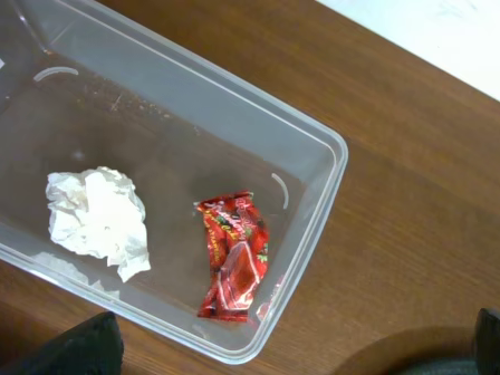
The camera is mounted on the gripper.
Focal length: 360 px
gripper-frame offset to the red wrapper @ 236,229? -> 5.7 centimeters left; 9.1 centimeters down; 20.7 centimeters forward
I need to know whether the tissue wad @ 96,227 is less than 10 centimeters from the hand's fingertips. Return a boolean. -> false
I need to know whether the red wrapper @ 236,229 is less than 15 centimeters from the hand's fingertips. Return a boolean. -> false
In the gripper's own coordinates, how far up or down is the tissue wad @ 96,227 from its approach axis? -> 7.6 centimeters down
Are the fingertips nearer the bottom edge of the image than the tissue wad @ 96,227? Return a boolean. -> true
